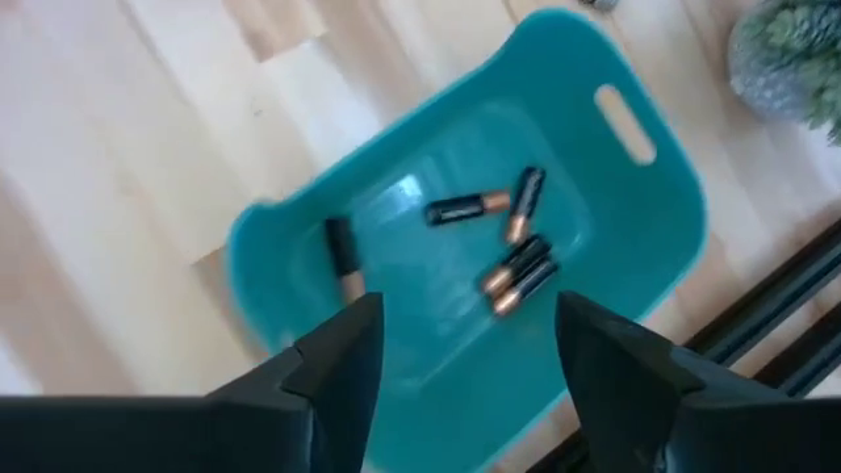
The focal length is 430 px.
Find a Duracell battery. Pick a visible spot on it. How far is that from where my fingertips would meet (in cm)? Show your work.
Where the fingertips would meet: at (468, 311), depth ≈ 10.9 cm
Duracell battery: at (465, 208), depth ≈ 25.1 cm
Forward = object depth − fingertip depth = 25.1 − 10.9 = 14.2 cm
Right of the fingertips ≈ 1.2 cm
Down from the fingertips ≈ -3.7 cm
Distance = √(forward² + right² + down²) = √(14.2² + 1.2² + (-3.7)²) = 14.7 cm
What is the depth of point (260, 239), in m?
0.186
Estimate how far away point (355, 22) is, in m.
0.249
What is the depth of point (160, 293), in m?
0.221
